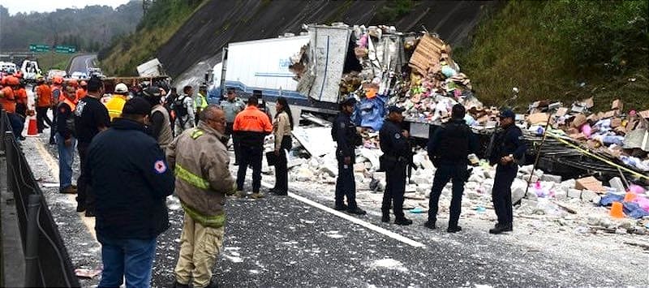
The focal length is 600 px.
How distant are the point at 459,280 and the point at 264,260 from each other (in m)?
1.91

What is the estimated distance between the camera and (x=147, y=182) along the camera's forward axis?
393cm

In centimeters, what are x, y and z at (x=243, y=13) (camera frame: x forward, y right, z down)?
(5581, -749, -1212)

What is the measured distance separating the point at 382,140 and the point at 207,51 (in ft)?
161

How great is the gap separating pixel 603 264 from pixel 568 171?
604 centimetres

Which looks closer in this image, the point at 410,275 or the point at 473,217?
the point at 410,275

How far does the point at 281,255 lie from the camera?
20.3ft

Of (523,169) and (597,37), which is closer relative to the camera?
(523,169)

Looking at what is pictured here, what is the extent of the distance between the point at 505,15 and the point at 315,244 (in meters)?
19.8

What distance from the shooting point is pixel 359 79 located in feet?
59.7

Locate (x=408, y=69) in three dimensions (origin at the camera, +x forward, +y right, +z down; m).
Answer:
(18.34, 2.56, -2.28)

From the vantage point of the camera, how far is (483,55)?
71.7 ft

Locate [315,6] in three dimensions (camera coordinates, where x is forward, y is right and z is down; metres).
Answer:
(43.88, -0.62, -10.00)

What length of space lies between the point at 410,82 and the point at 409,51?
103 centimetres

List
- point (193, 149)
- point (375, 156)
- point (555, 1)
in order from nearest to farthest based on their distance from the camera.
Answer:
point (193, 149) → point (375, 156) → point (555, 1)

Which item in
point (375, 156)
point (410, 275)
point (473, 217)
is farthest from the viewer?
point (375, 156)

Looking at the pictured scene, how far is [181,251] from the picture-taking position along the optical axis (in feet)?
16.5

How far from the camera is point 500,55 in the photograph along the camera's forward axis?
21.3m

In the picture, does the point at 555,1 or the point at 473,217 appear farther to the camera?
the point at 555,1

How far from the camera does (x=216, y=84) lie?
962 inches

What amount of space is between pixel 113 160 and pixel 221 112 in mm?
1200

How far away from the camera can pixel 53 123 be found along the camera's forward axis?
45.2ft

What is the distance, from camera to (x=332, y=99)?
727 inches
